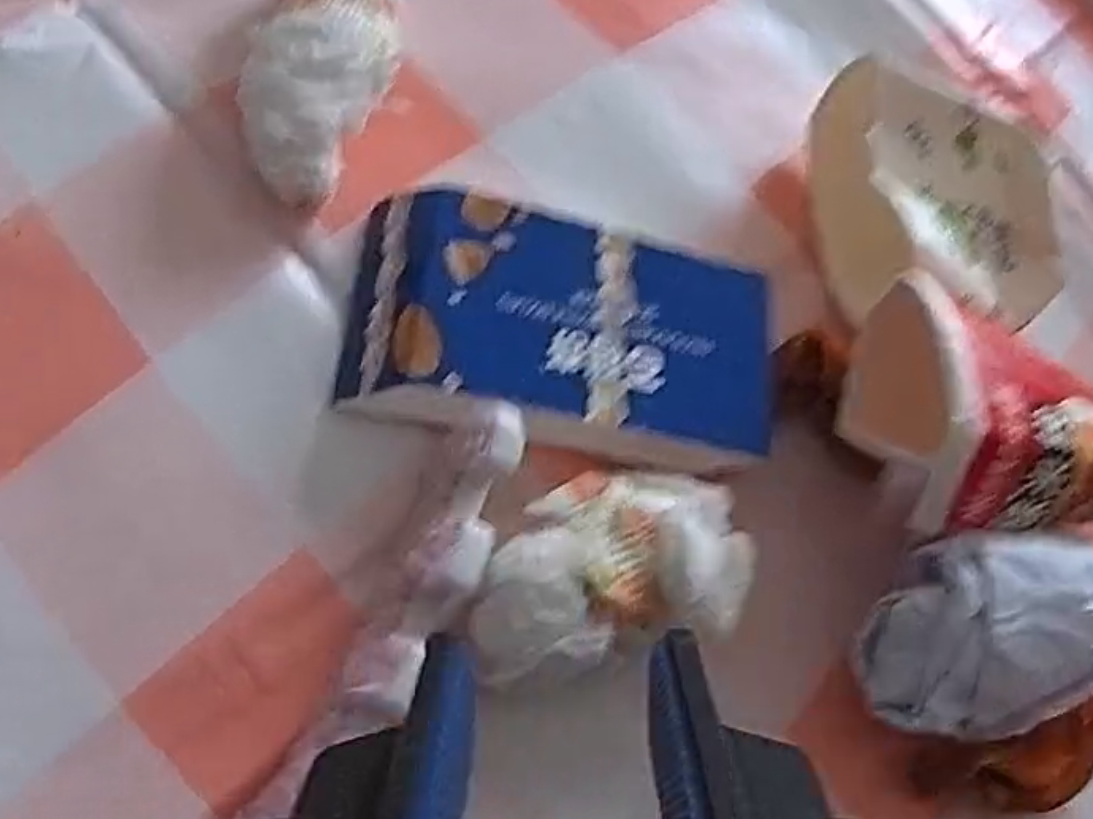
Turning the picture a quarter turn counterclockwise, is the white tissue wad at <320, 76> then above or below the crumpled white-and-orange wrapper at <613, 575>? below
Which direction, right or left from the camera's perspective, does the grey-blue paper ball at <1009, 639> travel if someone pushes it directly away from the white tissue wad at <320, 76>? right
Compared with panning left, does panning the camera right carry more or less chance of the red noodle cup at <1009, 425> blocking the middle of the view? more
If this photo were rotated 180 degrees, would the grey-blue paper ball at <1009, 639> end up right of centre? no
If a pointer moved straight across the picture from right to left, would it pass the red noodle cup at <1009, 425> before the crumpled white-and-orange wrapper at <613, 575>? yes
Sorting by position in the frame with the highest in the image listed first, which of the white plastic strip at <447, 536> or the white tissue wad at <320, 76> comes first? the white tissue wad
